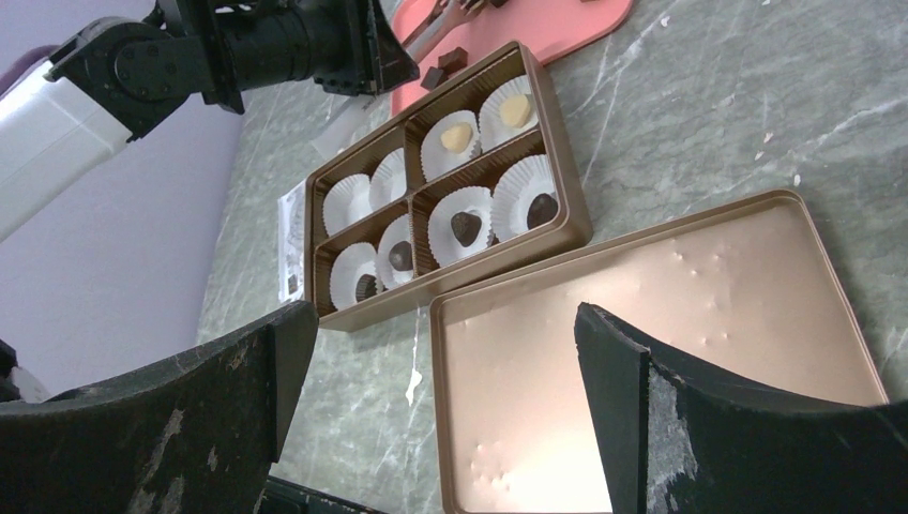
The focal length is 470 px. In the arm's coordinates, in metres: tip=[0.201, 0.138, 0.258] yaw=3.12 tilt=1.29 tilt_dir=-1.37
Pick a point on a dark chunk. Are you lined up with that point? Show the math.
Dark chunk: at (465, 222)
Going straight down, the gripper lands at: (666, 372)
Offset right in the picture ≈ -0.168 m
Offset up in the picture ≈ 0.158 m
Picture right, in the arm's axes = (cos(yaw), sin(yaw)) = (cos(3.12), sin(3.12)) = (-1.000, 0.022)
Picture up, in the arm's axes = (-sin(yaw), cos(yaw)) = (-0.022, -1.000)
Move = offset right × picture right + offset up × picture up = -0.168 × (-1.000, 0.022) + 0.158 × (-0.022, -1.000) = (0.165, -0.162) m
Target = tip + move = (0.201, 0.138) + (0.165, -0.162) = (0.366, -0.024) m
Distance to move = √(0.165² + (-0.162)²) = 0.231 m
Lined up (within 0.02 m)? 0.231 ≥ 0.02, so no
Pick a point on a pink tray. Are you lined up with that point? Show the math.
Pink tray: at (556, 26)
Going straight down, the gripper lands at: (666, 372)
Offset right in the picture ≈ -0.056 m
Offset up in the picture ≈ 0.352 m
Picture right, in the arm's axes = (cos(yaw), sin(yaw)) = (cos(3.12), sin(3.12)) = (-1.000, 0.022)
Picture up, in the arm's axes = (-sin(yaw), cos(yaw)) = (-0.022, -1.000)
Move = offset right × picture right + offset up × picture up = -0.056 × (-1.000, 0.022) + 0.352 × (-0.022, -1.000) = (0.048, -0.353) m
Target = tip + move = (0.201, 0.138) + (0.048, -0.353) = (0.249, -0.215) m
Distance to move = √(0.048² + (-0.353)²) = 0.356 m
Lined up (within 0.02 m)? 0.356 ≥ 0.02, so no
